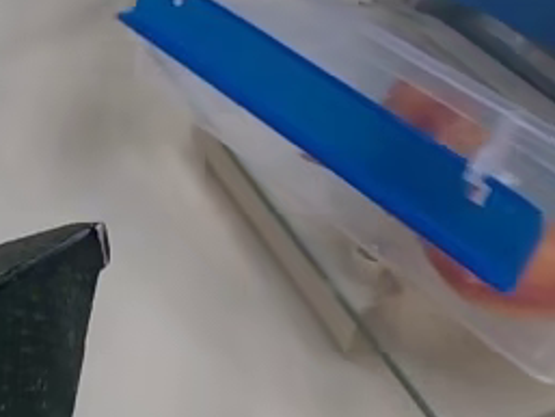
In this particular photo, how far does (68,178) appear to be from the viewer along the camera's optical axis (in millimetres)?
316

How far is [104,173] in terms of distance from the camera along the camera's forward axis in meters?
0.320

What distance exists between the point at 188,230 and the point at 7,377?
22.1cm

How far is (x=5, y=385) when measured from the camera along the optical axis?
0.252ft

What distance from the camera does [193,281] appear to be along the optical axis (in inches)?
10.86

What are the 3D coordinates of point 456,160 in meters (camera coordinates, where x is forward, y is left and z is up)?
(0.202, -0.043, 0.012)

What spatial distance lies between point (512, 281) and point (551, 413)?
69 millimetres

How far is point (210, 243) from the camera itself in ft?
0.962

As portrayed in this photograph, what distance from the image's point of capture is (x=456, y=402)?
244 millimetres

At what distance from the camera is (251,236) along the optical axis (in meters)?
0.299

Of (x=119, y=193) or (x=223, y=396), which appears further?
(x=119, y=193)

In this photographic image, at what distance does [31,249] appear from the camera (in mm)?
89

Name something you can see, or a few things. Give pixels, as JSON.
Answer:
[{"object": "container", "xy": [489, 126]}]

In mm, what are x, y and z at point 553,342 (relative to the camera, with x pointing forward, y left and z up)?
(216, -72, -35)

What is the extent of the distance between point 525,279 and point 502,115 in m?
0.043
